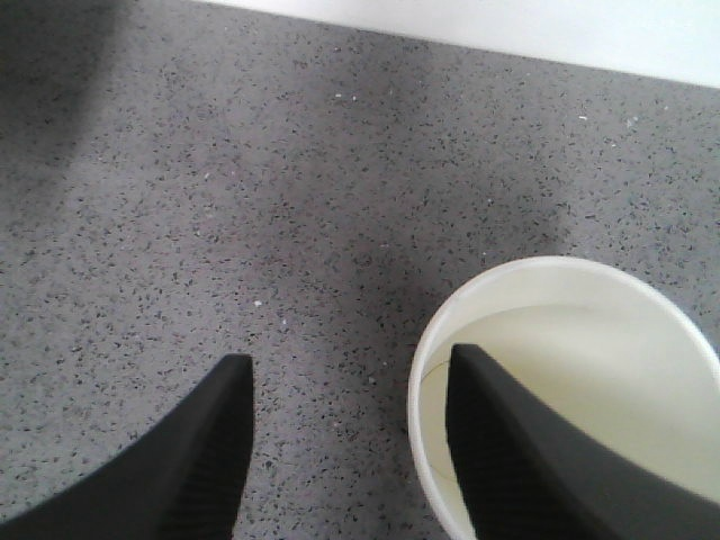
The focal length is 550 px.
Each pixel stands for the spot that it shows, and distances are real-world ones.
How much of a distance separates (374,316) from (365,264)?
29 millimetres

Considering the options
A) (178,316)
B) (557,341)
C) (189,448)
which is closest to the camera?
(189,448)

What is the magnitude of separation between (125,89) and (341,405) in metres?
0.22

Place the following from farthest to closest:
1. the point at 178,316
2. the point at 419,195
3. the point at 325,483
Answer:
the point at 419,195 → the point at 178,316 → the point at 325,483

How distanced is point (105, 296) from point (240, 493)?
213mm

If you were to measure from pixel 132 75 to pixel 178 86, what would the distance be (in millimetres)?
29

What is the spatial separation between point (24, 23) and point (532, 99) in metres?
0.32

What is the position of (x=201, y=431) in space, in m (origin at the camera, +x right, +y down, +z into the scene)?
(-0.021, 0.028, 0.084)

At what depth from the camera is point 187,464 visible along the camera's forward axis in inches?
2.97

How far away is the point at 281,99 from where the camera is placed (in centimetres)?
33.2

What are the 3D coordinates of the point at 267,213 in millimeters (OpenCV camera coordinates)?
(-42, -18, 308)

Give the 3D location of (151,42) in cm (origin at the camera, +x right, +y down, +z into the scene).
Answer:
(-11.8, -12.6, 34.6)

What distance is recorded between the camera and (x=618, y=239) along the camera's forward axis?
0.995 ft

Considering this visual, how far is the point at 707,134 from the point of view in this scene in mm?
324

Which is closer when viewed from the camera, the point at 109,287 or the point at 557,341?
the point at 557,341

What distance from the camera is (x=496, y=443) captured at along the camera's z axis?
90mm

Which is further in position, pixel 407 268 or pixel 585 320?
pixel 407 268

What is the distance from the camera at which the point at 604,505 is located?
0.209 ft

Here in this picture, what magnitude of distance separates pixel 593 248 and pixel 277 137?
18.7cm

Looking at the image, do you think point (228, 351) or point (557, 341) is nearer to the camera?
point (557, 341)

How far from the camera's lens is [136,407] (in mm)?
276

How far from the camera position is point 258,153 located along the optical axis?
32.0cm

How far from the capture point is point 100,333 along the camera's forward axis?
28.7 centimetres
